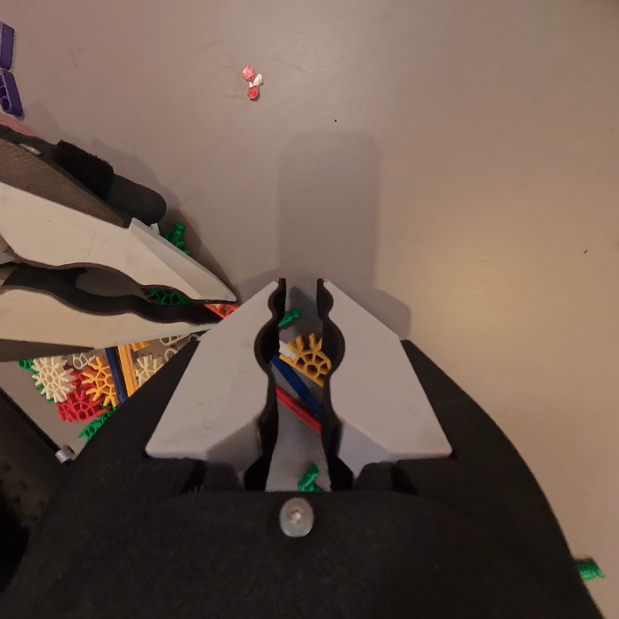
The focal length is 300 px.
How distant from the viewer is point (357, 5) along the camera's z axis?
0.127m

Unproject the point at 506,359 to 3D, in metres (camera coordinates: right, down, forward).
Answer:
(0.091, 0.023, 0.141)

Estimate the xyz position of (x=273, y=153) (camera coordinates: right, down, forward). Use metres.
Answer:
(-0.019, -0.079, 0.150)

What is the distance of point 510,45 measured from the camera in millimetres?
117

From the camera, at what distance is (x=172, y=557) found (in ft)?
0.144

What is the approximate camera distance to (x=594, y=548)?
147mm

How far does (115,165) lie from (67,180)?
0.283ft

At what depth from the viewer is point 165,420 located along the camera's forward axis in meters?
0.068

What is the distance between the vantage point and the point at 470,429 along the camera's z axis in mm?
69

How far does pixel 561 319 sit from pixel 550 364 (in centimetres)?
2.1

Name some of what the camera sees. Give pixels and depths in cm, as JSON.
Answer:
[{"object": "yellow connector", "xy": [308, 357], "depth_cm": 16.4}]

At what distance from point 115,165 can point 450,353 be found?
8.50 inches

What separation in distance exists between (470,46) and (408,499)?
0.160m

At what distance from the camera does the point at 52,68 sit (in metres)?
0.173

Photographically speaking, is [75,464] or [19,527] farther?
[19,527]

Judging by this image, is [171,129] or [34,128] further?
[34,128]

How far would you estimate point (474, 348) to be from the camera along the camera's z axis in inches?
5.66

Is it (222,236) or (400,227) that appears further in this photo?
(222,236)
